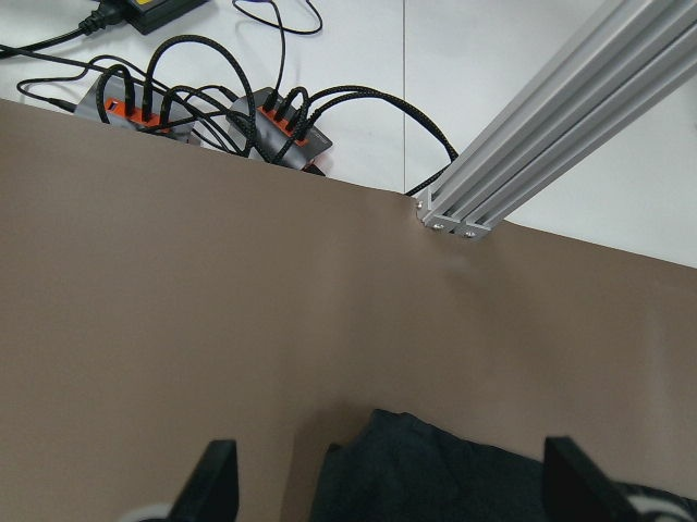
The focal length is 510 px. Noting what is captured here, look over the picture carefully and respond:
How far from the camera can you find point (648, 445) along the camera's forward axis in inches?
17.65

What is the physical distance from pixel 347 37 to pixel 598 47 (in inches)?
16.31

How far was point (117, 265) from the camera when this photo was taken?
0.348 meters

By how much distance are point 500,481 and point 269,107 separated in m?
0.394

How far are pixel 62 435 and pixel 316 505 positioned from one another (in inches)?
6.27

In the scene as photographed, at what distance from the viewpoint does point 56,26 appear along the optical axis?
493mm

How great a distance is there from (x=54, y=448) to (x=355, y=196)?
28.5 cm

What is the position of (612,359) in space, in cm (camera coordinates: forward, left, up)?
(48.0, -25.0, -9.1)

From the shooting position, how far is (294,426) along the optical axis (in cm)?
34.6

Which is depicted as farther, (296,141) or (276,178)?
(296,141)

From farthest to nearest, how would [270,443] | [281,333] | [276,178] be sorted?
1. [276,178]
2. [281,333]
3. [270,443]

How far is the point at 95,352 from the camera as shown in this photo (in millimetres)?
321

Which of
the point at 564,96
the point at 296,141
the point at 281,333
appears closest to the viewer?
the point at 564,96

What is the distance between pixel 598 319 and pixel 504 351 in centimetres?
12.4

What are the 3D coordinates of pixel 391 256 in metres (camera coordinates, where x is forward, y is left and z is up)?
(0.434, -0.036, 0.007)

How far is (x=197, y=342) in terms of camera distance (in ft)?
1.137

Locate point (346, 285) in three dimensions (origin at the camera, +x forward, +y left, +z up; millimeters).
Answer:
(407, 2, -18)

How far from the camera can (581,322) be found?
0.484m

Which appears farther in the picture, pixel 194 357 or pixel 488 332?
pixel 488 332

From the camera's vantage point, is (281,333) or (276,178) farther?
(276,178)

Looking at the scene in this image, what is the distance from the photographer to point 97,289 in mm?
337

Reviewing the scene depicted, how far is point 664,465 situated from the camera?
0.444m

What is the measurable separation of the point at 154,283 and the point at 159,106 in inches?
7.54
